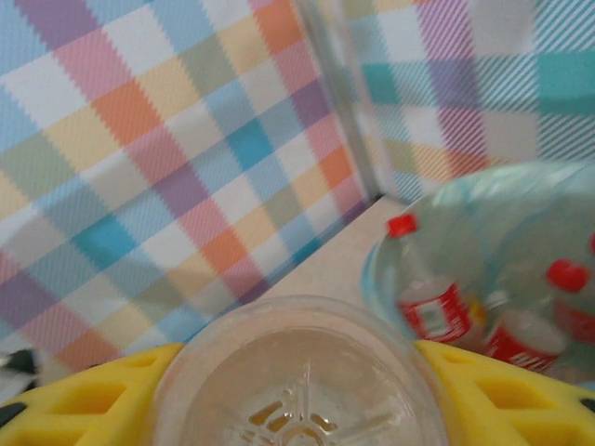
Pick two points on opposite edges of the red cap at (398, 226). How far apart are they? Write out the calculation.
Physical span ≈ 2.9 cm
Opposite edges: (387, 230), (415, 221)
Apparent span = √((415 - 387)² + (230 - 221)²) = 29 px
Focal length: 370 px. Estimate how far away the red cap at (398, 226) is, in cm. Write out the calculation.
Distance = focal length · physical span / apparent span = 370 · 2.9 / 29 = 37.0 cm
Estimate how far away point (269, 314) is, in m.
0.081
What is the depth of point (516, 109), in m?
0.540
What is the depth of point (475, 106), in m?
0.592
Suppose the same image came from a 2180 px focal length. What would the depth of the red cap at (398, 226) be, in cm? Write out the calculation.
Distance = focal length · physical span / apparent span = 2180 · 2.9 / 29 = 218.0 cm
